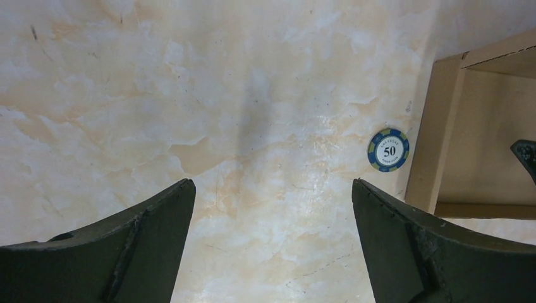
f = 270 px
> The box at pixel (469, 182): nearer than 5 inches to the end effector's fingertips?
no
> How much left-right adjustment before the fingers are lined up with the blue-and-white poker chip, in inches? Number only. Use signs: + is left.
-4.1
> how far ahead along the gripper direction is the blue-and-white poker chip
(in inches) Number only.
3.2
